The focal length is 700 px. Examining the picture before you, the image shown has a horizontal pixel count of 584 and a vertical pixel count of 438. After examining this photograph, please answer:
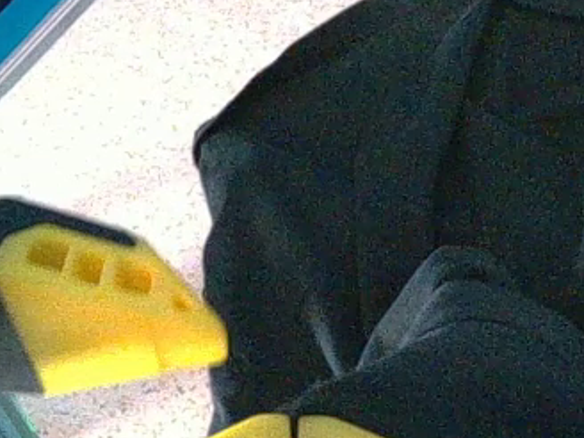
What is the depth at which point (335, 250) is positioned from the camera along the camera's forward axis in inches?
14.81

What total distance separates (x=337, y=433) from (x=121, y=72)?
49.9 centimetres

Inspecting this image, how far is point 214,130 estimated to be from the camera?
461 millimetres

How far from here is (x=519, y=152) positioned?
36.5cm

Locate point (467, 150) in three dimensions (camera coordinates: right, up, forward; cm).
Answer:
(9.4, 3.7, 37.4)

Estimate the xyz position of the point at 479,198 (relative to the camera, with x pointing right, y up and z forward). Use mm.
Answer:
(97, 11, 360)

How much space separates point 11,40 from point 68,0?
0.223 feet

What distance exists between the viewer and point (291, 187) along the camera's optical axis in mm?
400

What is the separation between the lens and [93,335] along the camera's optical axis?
188 millimetres

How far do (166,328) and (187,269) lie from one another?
26.4cm

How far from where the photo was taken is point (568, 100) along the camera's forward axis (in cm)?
38.5

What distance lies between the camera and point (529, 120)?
15.40 inches

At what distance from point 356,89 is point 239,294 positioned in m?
0.155

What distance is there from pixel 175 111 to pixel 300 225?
0.169 metres

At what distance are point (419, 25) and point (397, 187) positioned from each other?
13.6 cm

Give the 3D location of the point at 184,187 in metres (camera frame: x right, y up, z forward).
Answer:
(-0.073, 0.021, 0.475)

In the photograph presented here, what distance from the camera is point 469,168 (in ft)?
1.213

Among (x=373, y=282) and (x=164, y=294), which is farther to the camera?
(x=373, y=282)

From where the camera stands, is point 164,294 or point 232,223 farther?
point 232,223

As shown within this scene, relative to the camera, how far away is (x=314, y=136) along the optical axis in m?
0.435

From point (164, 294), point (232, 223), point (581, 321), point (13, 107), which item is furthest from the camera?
point (13, 107)

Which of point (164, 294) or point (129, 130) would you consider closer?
point (164, 294)

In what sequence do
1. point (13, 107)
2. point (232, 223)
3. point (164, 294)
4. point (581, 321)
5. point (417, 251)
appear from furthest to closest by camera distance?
point (13, 107)
point (232, 223)
point (417, 251)
point (581, 321)
point (164, 294)
